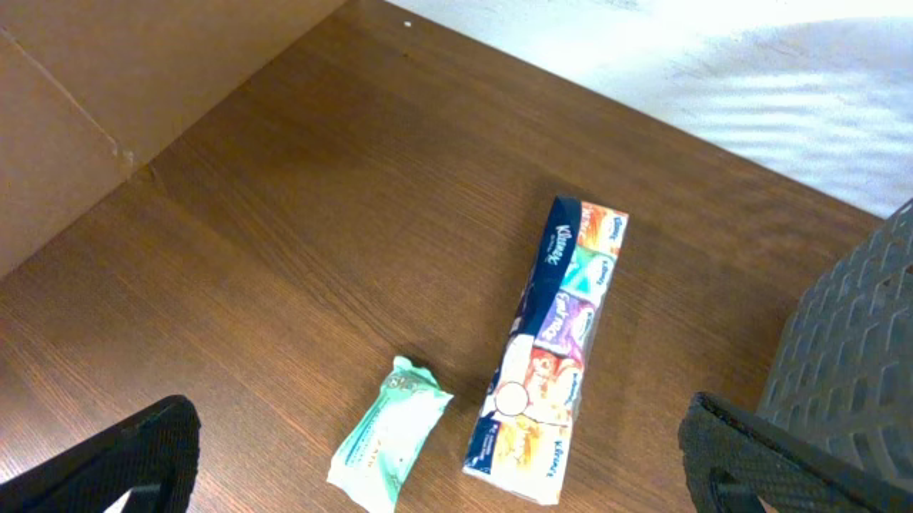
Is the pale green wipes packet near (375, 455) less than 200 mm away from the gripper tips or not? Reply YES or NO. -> NO.
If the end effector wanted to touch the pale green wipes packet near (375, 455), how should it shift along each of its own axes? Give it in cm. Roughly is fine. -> In the end effector's own frame, reaching the pale green wipes packet near (375, 455) takes a move of 7 cm to the left, 23 cm down and 19 cm forward.
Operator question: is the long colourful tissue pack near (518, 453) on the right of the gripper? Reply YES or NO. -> YES.
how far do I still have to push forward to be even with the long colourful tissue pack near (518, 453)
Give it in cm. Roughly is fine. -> 18 cm along the approach axis.
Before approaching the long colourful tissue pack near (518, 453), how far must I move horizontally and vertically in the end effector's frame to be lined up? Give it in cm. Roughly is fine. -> The gripper should go 5 cm to the right and 21 cm down.
